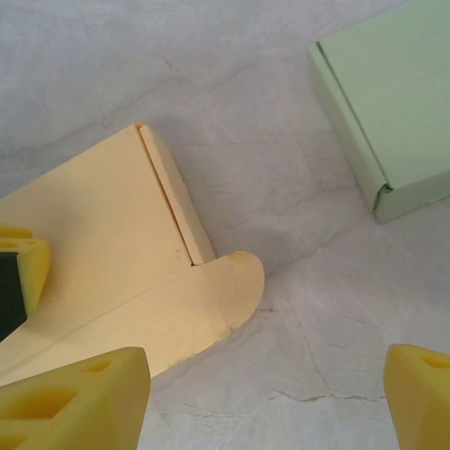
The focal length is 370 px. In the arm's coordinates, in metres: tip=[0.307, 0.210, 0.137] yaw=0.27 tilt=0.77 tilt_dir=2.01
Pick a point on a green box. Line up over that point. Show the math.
Green box: pixel (441, 103)
Where the gripper would land: (301, 350)
Error right in the picture: about 0.082 m
Error up in the picture: about 0.123 m
Picture right, in the arm's axes = (cos(yaw), sin(yaw)) = (cos(0.27), sin(0.27)) = (0.964, 0.267)
Picture up, in the arm's axes = (-sin(yaw), cos(yaw)) = (-0.267, 0.964)
Move = error right * picture right + error up * picture up = 0.082 * (0.964, 0.267) + 0.123 * (-0.267, 0.964) = (0.046, 0.140) m
New position = tip + move = (0.307, 0.210) + (0.046, 0.140) = (0.353, 0.350) m
Distance to move = sqrt(0.046^2 + 0.140^2) = 0.147 m
Already lined up (within 0.02 m)? 0.147 >= 0.02, so no
